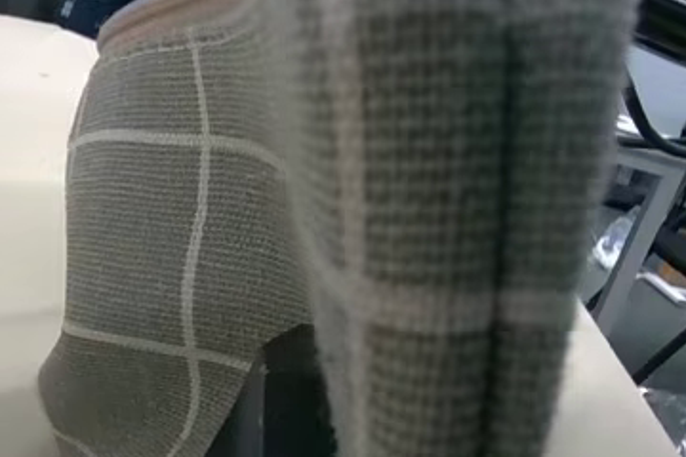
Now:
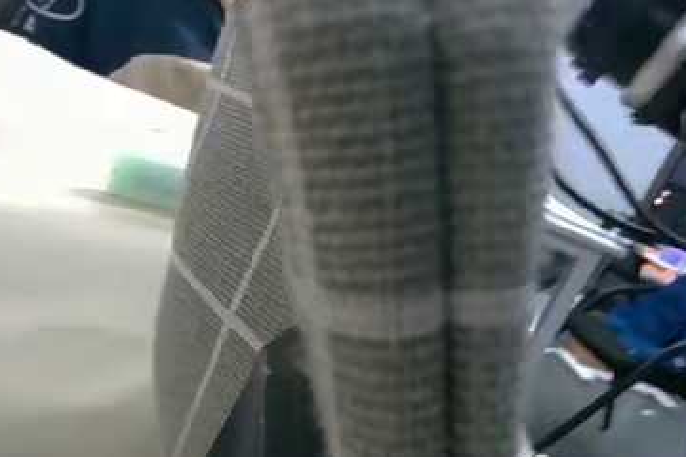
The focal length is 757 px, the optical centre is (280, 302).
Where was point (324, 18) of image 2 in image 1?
moved
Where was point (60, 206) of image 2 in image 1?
hidden
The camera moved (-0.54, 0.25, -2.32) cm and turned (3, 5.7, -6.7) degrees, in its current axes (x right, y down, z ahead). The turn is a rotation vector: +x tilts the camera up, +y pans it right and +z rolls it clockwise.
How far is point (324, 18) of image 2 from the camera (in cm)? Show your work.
Same point in image 1: it moved, so can't triangulate
Depth ~ 5.4 cm
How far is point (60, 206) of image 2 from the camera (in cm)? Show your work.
Same point in image 1: hidden, so can't triangulate
Depth ~ 37.3 cm
